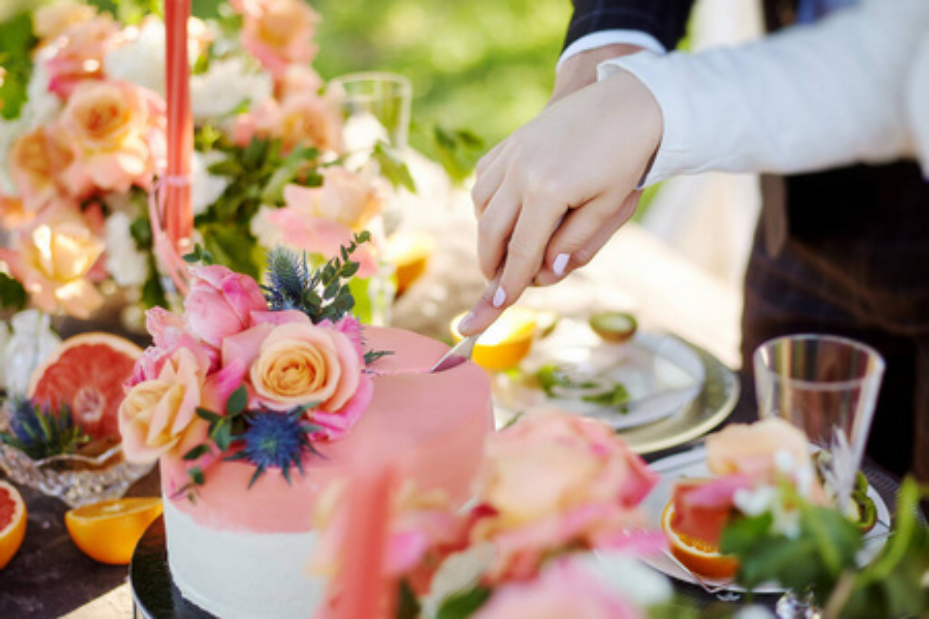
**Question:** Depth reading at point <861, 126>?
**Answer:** 108.1cm.

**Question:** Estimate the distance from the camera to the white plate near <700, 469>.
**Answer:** 101.4cm.

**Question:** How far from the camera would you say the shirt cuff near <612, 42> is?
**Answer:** 114.9cm.

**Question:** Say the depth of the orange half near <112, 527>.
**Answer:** 98.6cm.

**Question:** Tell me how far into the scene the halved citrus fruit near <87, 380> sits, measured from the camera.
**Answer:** 109.1cm.

